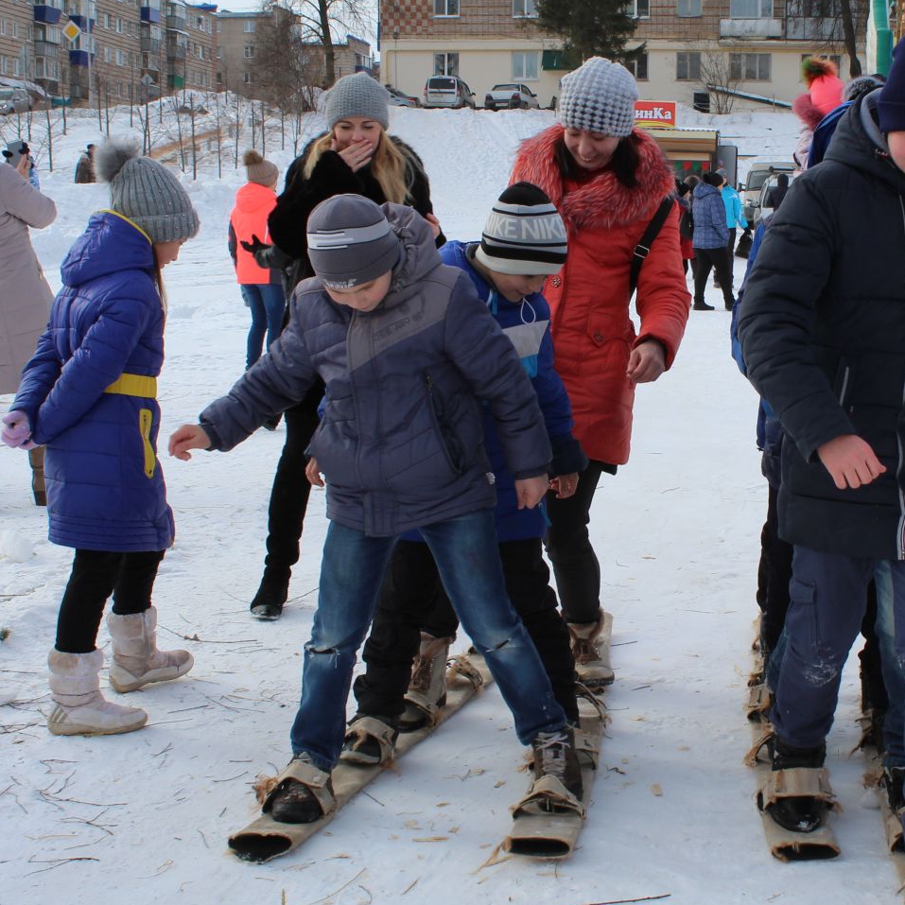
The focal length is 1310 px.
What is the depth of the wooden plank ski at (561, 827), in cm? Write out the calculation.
Opposite edges: (586, 692), (541, 858)
True size ~ 39.5 cm
Size in pixels = sqrt((586 - 541)**2 + (858 - 692)**2) = 172 px
Distance from the camera = focal length * true size / size in pixels = 1310 * 39.5 / 172 = 300.8 cm
